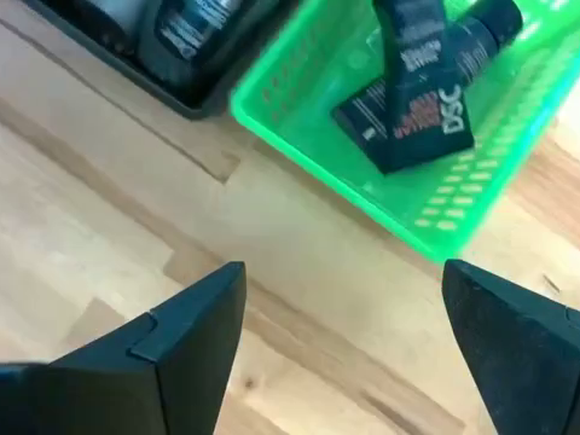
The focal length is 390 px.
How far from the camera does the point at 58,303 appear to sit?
0.708 ft

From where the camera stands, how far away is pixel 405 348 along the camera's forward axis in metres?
0.211

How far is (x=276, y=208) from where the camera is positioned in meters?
0.217

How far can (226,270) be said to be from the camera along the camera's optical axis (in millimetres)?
100

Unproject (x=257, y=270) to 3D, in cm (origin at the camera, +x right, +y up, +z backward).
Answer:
(-1.7, -2.8, -21.5)

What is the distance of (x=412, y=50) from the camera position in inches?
6.73

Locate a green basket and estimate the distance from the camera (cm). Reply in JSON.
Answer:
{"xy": [429, 225], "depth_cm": 18.8}

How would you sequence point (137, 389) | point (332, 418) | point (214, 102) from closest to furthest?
point (137, 389) < point (214, 102) < point (332, 418)

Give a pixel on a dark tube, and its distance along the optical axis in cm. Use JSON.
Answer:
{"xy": [421, 115], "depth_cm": 19.0}

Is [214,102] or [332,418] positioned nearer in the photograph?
[214,102]

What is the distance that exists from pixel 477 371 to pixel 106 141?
8.23 inches

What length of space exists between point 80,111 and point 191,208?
81 mm

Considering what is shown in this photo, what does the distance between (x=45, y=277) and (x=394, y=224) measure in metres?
0.184

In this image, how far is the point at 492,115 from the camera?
0.204 m

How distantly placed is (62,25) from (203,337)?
0.161m

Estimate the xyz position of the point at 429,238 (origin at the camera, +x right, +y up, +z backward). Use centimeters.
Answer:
(6.5, -1.0, -17.9)

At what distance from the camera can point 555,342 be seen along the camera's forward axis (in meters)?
0.062

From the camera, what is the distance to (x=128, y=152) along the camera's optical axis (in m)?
0.220

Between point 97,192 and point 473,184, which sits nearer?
point 473,184
